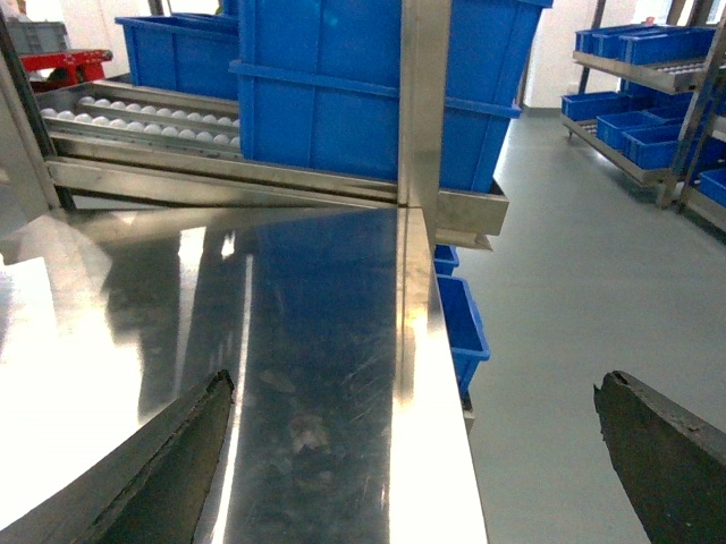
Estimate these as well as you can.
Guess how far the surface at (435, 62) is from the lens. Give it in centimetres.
approx. 62.9 cm
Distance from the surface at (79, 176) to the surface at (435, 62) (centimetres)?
approx. 58.9 cm
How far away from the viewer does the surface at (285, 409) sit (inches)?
approx. 14.4 in
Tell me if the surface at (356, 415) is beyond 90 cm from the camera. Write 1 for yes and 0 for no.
0
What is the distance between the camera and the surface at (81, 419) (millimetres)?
approx. 356 mm
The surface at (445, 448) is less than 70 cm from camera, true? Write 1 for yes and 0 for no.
1
